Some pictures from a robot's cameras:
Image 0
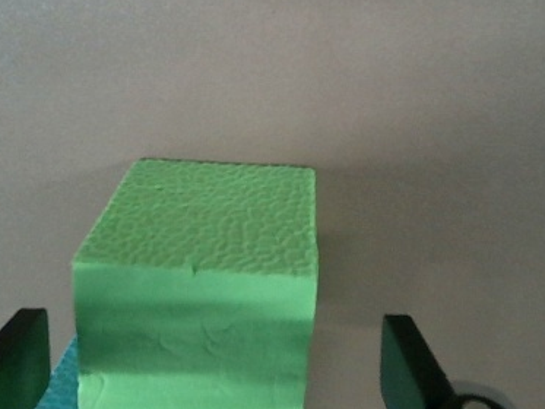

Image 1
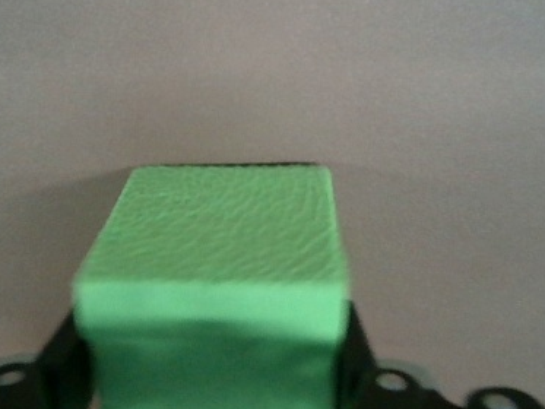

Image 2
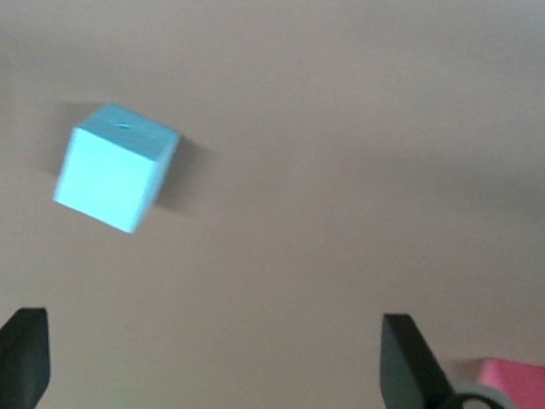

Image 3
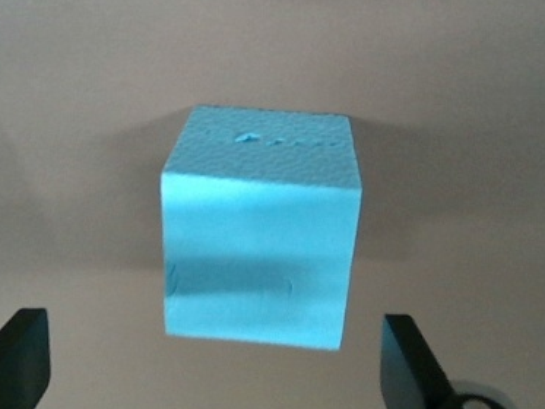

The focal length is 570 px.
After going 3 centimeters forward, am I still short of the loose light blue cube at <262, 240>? No.
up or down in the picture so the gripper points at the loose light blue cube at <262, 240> Up.
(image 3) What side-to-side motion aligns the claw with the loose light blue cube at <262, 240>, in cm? Right: 1.4 centimeters.
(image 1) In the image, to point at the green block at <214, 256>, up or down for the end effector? Up.
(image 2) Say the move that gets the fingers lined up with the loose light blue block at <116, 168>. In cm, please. Left: 8.2 centimeters; up: 1.6 centimeters.
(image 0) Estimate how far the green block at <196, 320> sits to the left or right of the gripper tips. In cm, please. Left: 0.3 centimeters.
